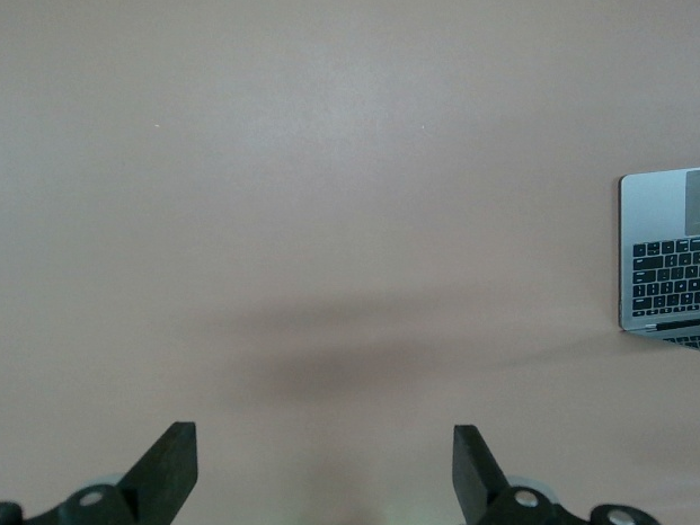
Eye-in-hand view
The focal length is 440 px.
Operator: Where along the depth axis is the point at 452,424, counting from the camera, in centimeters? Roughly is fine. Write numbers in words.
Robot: sixty-one centimetres
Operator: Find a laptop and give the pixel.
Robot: 666,264
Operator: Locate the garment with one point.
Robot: no garment in this image
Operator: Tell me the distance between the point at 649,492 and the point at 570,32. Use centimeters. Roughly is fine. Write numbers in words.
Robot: sixty-five centimetres
